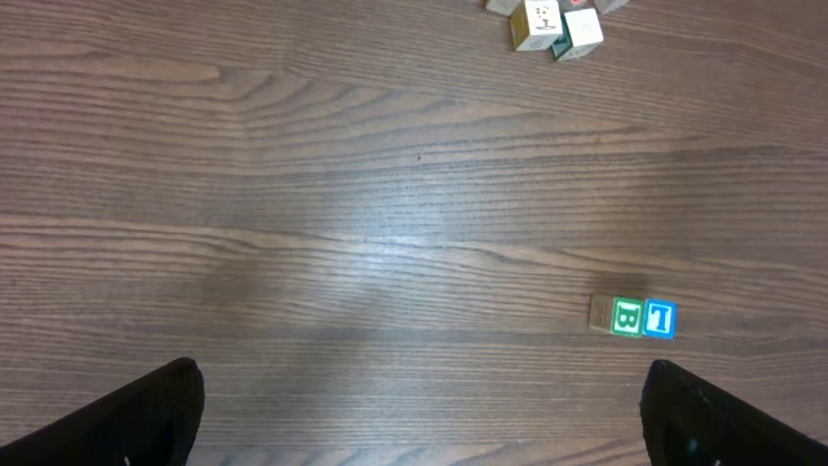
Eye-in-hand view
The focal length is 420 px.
[request] Quick one: fingertip distance to the green block seen at [628, 308]?
[reply] 11.9 inches
[request] Quick one: fingertip distance to the blue-printed block seen at [663, 310]?
[reply] 12.8 inches
[request] Quick one: fingertip distance to the cube seen at [536, 18]?
[reply] 13.3 inches
